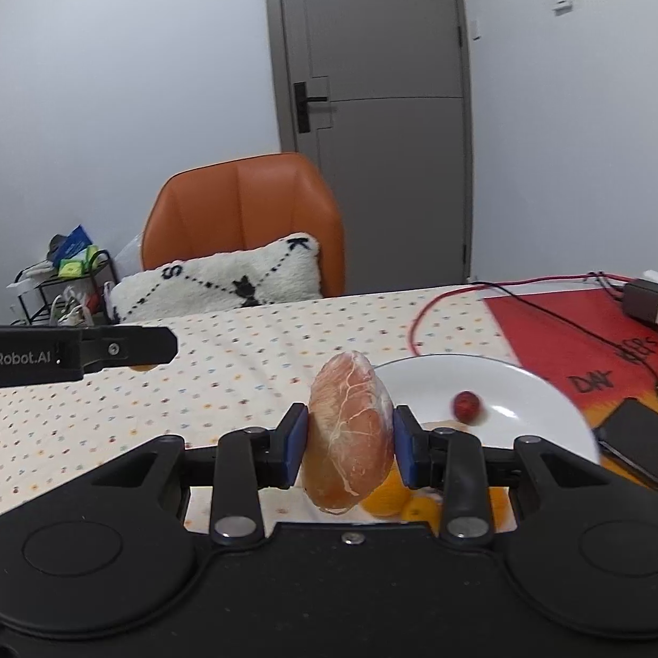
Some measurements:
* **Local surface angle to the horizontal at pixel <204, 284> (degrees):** 56
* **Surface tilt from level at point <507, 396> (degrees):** 44
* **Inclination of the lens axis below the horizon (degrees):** 30
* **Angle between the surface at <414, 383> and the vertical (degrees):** 48
